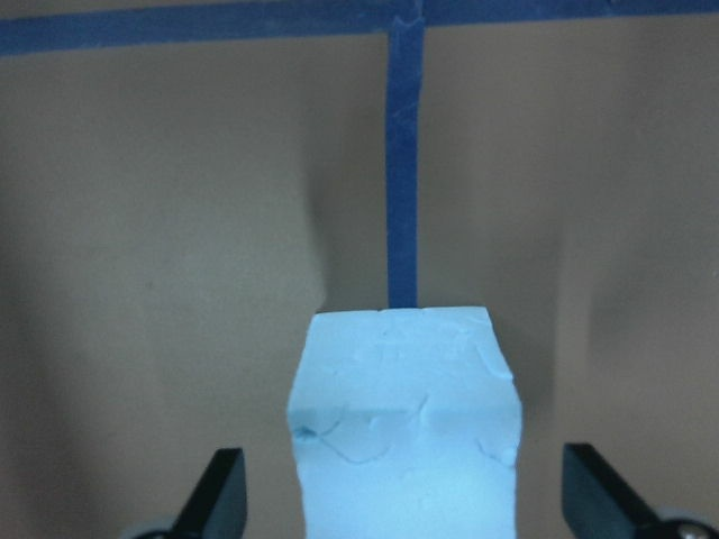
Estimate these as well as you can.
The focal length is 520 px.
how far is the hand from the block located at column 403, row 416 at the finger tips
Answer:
1.5 in
